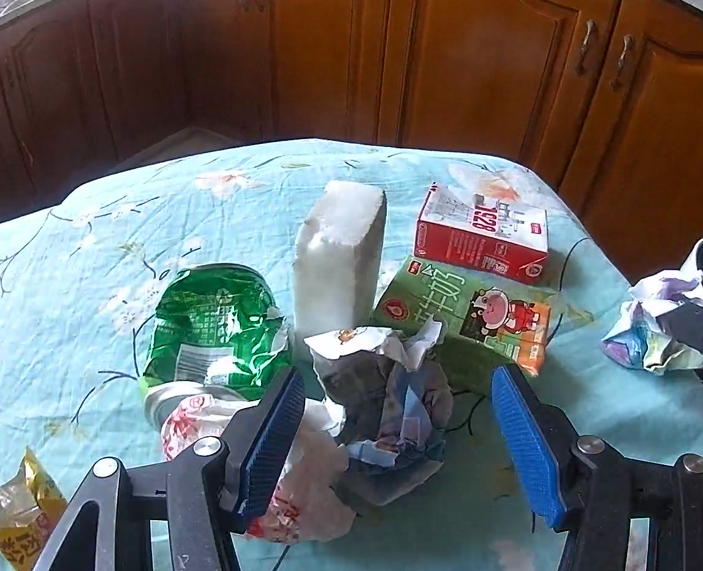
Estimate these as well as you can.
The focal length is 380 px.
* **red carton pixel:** (x=485, y=236)
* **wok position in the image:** Not visible.
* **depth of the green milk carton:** 18 cm.
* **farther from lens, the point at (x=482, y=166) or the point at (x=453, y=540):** The point at (x=482, y=166).
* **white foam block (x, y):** (x=341, y=254)
